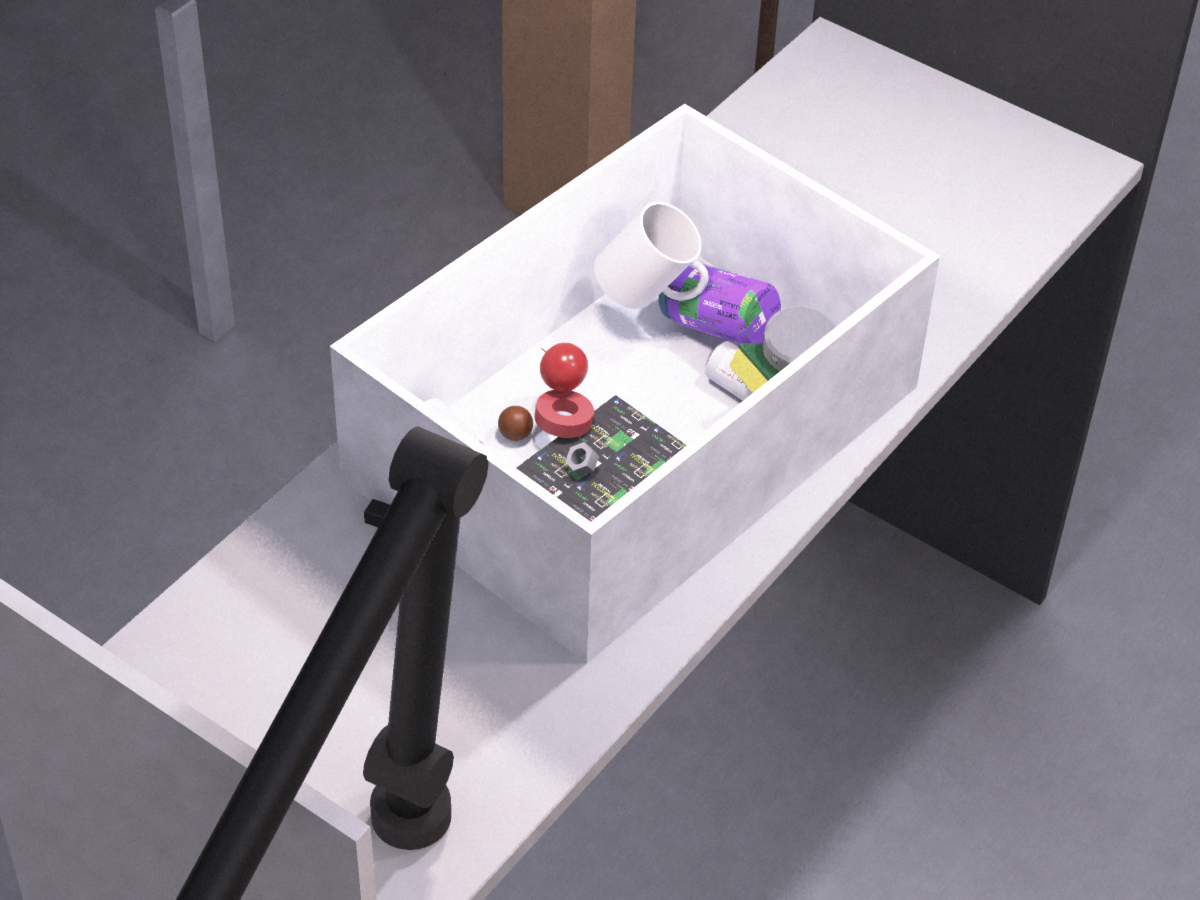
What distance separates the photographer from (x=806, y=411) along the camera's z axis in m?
2.75

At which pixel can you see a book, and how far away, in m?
(617, 464), 2.829 m

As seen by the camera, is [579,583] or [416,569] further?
[579,583]

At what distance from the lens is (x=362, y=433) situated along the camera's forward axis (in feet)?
8.99

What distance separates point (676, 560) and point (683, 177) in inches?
23.18

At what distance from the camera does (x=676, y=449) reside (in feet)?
9.34

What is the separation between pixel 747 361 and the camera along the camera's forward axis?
2831 millimetres

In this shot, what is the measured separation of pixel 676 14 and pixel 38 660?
3.01 meters

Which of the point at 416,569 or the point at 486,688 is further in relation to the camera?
the point at 486,688

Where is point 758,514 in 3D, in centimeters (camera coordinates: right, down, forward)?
(18.6, 7.6, 280.5)

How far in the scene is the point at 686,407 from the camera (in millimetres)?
2931

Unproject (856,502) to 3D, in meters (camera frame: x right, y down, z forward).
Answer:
(0.439, 0.090, 4.096)

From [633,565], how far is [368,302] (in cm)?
189.4

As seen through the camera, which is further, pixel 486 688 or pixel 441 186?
pixel 441 186

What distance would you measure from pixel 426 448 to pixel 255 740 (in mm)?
539

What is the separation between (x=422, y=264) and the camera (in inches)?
176.58

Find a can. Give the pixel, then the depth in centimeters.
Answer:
[793, 334], 281.2 centimeters

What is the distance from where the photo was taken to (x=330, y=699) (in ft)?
6.96

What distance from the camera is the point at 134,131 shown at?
472.5cm
